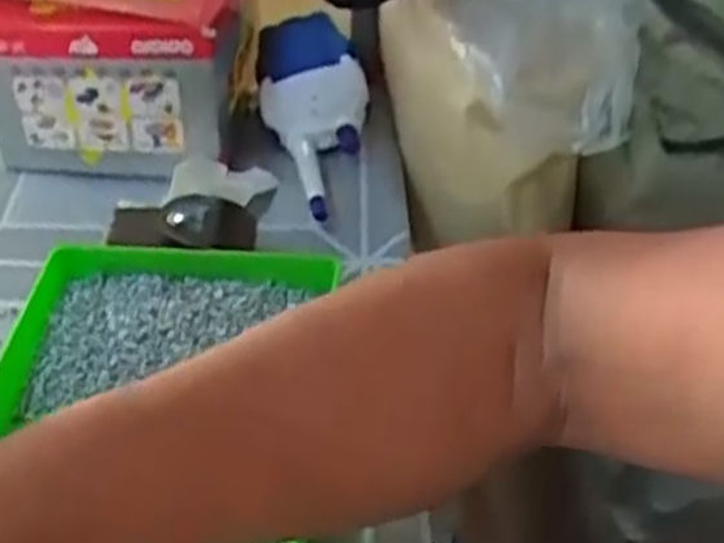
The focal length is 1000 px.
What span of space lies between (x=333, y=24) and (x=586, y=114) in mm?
199

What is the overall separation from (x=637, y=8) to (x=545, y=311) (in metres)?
0.217

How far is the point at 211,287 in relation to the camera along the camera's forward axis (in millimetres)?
485

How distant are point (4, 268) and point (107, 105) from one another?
0.106m

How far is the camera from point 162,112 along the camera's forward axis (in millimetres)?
548

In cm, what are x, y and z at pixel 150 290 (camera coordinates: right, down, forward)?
(-10.3, 0.9, 48.4)

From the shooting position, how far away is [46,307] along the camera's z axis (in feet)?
1.566

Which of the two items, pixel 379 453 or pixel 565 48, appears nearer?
pixel 379 453

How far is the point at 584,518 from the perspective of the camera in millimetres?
659

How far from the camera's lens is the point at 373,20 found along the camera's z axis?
1.982ft

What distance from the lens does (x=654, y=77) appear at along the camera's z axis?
1.990ft

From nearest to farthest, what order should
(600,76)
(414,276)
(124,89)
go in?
(414,276) < (600,76) < (124,89)

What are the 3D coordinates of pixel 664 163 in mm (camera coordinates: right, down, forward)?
(169, -60, 570)

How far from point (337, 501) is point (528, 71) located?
11.77 inches

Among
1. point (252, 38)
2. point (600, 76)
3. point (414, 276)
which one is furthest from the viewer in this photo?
point (252, 38)

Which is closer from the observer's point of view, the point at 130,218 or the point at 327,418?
the point at 327,418

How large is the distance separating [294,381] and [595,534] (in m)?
0.413

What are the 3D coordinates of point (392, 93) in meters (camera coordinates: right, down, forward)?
(0.019, -0.111, 0.623)

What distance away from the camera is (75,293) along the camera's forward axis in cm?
48.8

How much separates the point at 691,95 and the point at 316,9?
23.0 centimetres

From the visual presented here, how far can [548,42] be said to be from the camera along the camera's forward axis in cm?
51.0

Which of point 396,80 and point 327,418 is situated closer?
point 327,418

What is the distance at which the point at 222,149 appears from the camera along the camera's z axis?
565 millimetres
